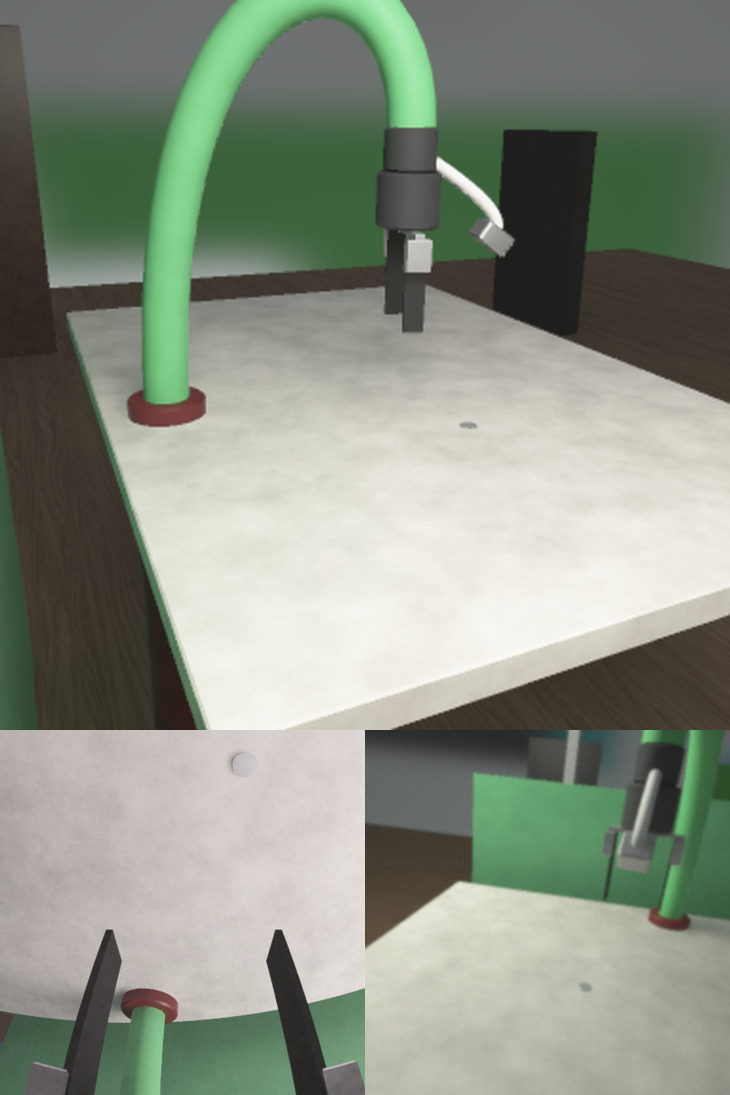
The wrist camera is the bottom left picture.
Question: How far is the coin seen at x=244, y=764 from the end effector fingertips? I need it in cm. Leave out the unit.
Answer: 13.9

